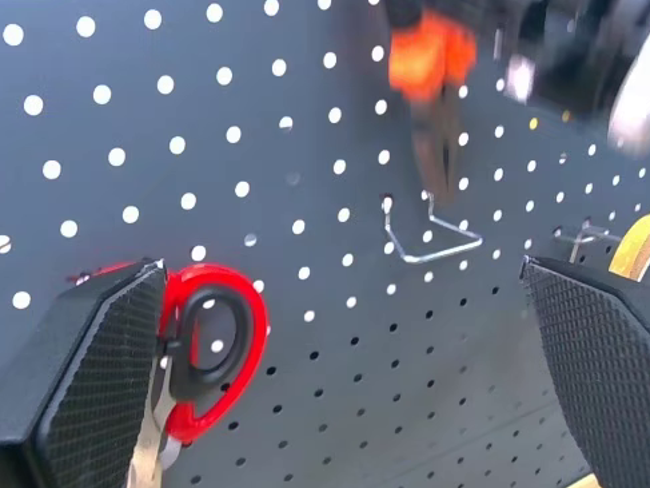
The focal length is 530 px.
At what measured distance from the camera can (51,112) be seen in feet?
0.61

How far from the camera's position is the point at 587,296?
3.37 inches

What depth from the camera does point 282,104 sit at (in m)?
0.23

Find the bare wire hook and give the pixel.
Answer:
[447,252]

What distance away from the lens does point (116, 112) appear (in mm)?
196

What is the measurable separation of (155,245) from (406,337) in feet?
0.52

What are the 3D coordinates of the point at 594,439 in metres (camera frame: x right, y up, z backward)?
(0.042, -0.031, -0.084)

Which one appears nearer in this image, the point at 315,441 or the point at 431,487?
the point at 315,441

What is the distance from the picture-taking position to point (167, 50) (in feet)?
0.65

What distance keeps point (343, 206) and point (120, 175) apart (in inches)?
4.12

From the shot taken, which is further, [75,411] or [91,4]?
[91,4]

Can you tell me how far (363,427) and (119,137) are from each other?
221 mm

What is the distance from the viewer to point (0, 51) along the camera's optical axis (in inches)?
6.85

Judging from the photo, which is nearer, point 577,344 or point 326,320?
point 577,344

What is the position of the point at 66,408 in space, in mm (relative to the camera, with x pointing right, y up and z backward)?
(-31, -20, -62)

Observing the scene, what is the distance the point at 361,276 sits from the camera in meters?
0.28

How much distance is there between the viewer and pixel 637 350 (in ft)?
0.24

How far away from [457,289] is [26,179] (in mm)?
233
